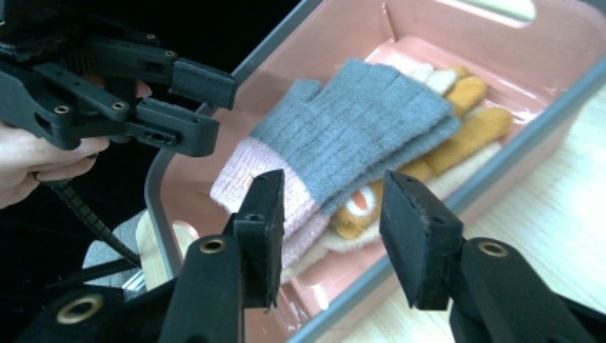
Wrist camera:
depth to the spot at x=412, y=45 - 0.285 metres
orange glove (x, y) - x=466, y=125
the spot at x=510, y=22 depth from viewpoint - 0.190 metres
